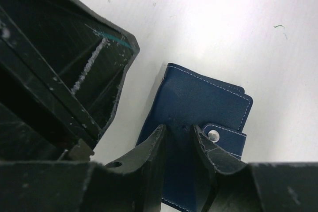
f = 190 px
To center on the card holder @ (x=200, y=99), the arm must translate right.
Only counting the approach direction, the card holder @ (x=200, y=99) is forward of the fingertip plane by 0.022 m.
